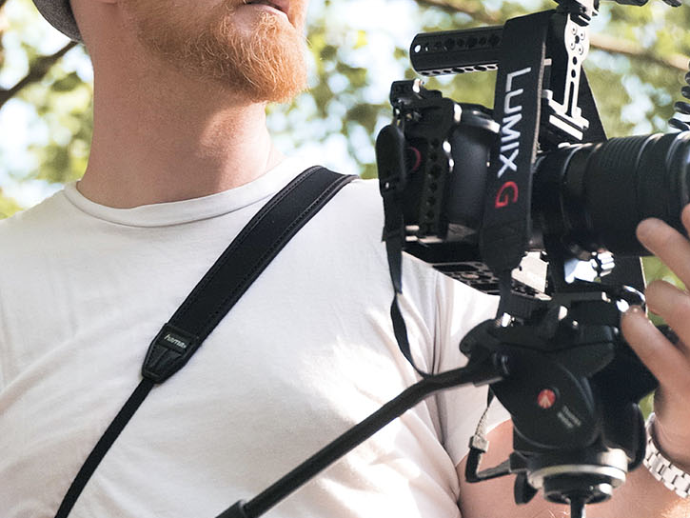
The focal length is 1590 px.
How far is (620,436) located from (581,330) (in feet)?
0.47

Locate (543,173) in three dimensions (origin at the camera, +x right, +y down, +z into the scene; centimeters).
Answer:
(24, -10, 195)

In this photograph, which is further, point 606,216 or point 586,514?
point 586,514

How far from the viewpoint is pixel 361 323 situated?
8.05 feet

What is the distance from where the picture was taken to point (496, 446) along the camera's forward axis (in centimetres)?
241

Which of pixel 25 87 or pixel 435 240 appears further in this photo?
pixel 25 87

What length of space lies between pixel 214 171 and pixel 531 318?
3.03ft

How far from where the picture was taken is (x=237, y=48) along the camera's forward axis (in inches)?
103

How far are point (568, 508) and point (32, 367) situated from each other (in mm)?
845

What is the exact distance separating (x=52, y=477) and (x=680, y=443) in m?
0.94

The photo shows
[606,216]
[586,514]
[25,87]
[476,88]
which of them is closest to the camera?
[606,216]

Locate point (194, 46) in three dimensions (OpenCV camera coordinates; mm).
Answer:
(-253, -358, 2656)

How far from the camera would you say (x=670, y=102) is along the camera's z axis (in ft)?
23.1

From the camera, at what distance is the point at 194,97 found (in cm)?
270

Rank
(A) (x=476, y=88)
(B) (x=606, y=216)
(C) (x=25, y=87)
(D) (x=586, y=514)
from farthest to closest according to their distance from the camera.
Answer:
(A) (x=476, y=88)
(C) (x=25, y=87)
(D) (x=586, y=514)
(B) (x=606, y=216)

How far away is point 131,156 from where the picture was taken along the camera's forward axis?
2.75 meters

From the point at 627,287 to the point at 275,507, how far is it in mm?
624

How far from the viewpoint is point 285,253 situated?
8.30 ft

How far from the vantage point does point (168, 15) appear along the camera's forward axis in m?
2.69

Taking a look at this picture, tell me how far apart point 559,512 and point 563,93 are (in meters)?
0.69

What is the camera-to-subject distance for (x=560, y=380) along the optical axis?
189 cm

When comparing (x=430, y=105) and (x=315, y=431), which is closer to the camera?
(x=430, y=105)

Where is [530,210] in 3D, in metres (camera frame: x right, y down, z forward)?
(0.22, -0.06, 1.91)
